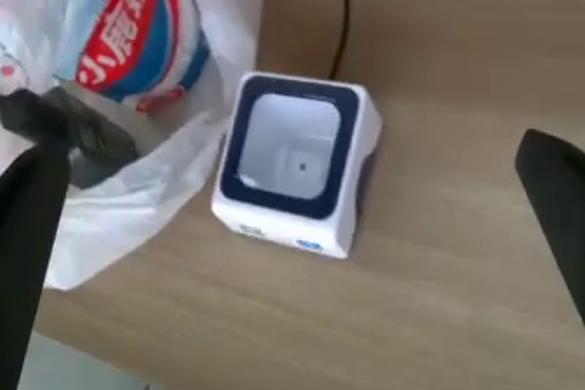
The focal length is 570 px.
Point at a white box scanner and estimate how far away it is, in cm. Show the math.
Location: (307, 124)
Edges: (277, 241), (316, 80)
Apparent size = √((316 − 277)² + (241 − 80)²) = 166 px
True size ≈ 11.7 cm
Depth = focal length × true size ÷ apparent size = 570 × 11.7 ÷ 166 = 40.2 cm
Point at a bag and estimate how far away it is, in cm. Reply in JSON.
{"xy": [117, 211], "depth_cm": 41.4}
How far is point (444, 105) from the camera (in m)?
0.430
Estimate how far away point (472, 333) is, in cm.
38.0
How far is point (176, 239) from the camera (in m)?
0.468
